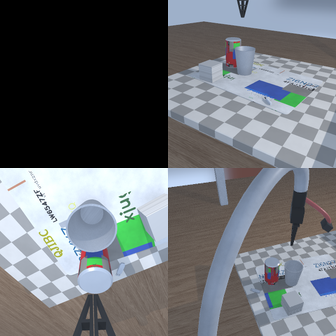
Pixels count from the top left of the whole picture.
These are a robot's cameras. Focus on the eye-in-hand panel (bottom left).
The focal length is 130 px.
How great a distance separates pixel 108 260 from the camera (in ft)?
0.867

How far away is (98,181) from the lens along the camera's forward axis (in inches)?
10.33

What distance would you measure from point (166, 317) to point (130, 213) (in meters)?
1.725

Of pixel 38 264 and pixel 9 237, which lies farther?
pixel 38 264

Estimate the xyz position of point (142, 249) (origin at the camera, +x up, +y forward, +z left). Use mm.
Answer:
(7, 337, -153)

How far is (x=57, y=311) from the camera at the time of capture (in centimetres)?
152.3

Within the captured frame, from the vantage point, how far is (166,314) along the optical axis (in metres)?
1.473

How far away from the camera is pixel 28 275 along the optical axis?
40.9 centimetres

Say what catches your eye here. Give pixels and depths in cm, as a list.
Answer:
- can [94,272]: 22.8 cm
- block [163,216]: 23.1 cm
- plug [120,269]: 36.7 cm
- cup [91,226]: 29.6 cm

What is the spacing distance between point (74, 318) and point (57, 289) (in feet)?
4.356

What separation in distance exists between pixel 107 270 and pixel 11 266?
0.296m

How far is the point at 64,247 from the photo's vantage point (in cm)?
34.8

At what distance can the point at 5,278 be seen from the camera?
1.293 meters

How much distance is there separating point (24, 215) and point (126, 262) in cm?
28.3

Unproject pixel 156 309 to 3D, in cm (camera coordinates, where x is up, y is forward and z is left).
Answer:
(-64.6, 143.4, -81.4)

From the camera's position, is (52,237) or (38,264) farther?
(38,264)

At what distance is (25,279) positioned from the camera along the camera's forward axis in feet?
1.367
